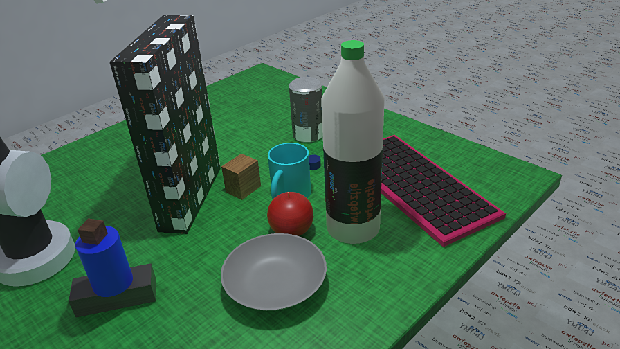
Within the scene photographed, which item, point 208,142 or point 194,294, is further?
point 208,142

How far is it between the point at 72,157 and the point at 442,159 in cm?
75.2

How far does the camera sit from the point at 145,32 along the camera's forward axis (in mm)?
794

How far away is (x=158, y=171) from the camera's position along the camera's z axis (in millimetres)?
801

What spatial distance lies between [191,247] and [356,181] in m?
0.291

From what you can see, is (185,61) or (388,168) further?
(388,168)

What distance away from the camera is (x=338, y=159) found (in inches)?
29.42

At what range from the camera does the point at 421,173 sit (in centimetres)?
95.5

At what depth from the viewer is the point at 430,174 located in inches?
37.19

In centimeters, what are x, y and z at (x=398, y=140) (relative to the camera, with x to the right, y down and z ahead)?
(17.7, -6.7, 104.5)

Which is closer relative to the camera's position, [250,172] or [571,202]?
[250,172]

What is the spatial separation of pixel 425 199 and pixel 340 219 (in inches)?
6.68

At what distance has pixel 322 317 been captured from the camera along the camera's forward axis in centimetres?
71.3

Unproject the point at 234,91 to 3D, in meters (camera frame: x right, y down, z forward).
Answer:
(-0.187, -0.208, 1.309)

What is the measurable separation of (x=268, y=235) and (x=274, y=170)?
130mm

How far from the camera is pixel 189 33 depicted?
33.12 inches

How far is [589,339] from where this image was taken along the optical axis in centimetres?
161.0
